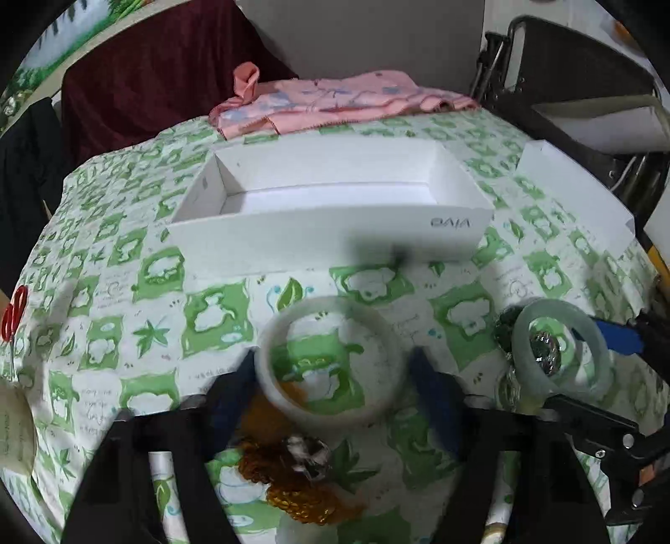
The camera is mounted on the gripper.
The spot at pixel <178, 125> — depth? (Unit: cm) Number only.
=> 35.5
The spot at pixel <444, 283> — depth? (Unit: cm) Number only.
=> 14.7
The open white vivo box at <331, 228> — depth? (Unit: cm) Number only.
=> 13.1
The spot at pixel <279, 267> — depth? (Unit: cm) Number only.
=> 15.0
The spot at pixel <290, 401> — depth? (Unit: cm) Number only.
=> 10.2
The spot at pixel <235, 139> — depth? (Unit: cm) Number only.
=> 28.1
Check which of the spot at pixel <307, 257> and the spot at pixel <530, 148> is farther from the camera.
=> spot at pixel <530, 148>
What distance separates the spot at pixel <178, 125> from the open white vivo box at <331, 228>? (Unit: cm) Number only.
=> 46.5
